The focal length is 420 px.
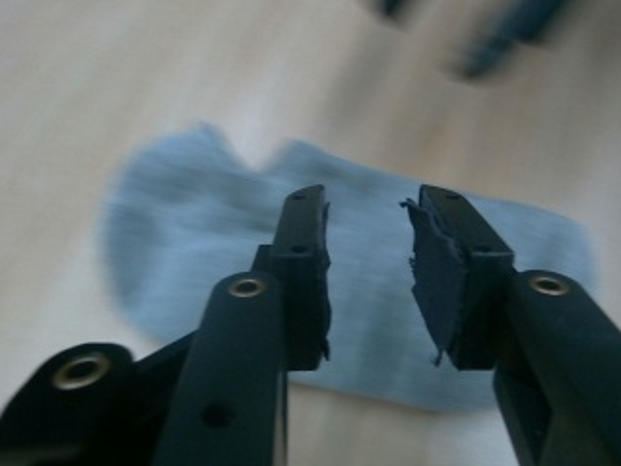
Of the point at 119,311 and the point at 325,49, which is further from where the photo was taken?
the point at 325,49

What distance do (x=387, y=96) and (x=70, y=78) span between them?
15.7cm

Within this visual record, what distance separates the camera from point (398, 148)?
0.587 ft

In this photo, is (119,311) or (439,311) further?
(119,311)

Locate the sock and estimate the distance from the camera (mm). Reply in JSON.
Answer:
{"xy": [185, 224], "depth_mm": 174}

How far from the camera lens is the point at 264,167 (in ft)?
0.60

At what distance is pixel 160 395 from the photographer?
0.221ft

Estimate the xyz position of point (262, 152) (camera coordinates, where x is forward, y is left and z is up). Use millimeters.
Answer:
(185, 20, 35)

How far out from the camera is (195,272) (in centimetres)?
16.3

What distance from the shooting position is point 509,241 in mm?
155

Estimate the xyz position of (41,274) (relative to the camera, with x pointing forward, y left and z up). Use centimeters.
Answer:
(17.0, 10.3, -1.6)

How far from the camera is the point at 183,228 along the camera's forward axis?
173mm

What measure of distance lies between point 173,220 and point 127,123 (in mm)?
60

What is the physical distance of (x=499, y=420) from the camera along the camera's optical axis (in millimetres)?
128

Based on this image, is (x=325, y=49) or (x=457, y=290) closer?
(x=457, y=290)

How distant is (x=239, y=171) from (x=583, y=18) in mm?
189

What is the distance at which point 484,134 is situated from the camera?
0.18 m

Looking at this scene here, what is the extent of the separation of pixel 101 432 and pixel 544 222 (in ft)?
0.52
